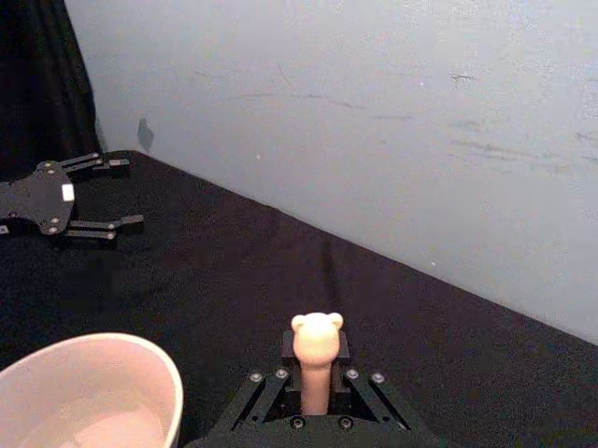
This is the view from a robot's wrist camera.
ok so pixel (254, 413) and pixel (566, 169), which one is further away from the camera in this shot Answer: That would be pixel (566, 169).
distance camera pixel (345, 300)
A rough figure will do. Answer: 39cm or so.
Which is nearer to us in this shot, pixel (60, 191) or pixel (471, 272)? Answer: Pixel (60, 191), it seems.
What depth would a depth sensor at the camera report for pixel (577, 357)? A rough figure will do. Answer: That's 32cm.
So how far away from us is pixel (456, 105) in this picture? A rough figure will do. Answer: Maybe 35cm.
